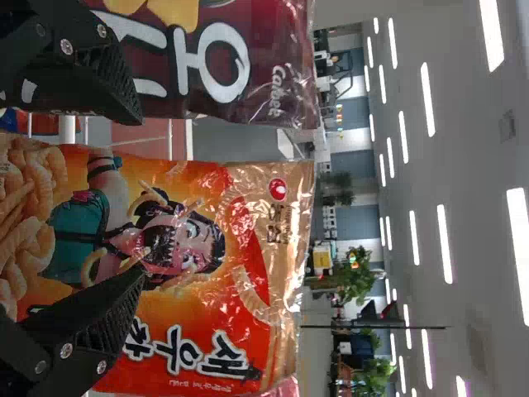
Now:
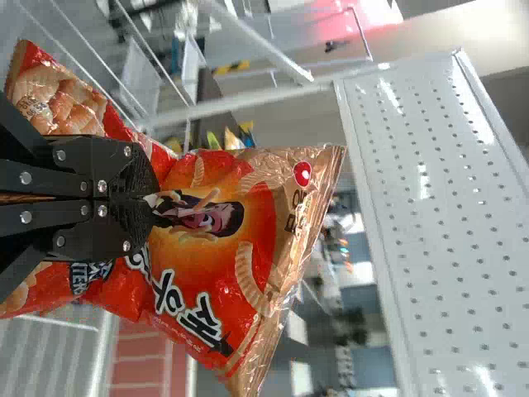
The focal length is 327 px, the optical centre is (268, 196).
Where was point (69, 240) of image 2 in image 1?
on the gripper
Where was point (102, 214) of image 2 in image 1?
moved
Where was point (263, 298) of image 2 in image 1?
moved
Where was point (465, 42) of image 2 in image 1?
out of view
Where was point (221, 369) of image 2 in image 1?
moved
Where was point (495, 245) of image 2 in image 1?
out of view
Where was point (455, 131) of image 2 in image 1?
out of view
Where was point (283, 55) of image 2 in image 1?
out of view
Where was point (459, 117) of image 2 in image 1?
out of view
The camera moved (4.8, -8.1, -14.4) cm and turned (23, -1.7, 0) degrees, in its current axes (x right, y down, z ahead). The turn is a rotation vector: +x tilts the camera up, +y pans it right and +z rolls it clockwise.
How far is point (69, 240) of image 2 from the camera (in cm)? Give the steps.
Match in image 1: it moves with the camera, so can't triangulate
Estimated depth ≈ 11.6 cm
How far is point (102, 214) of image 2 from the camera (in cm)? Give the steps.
Match in image 1: it moved, so can't triangulate
Estimated depth ≈ 13.0 cm
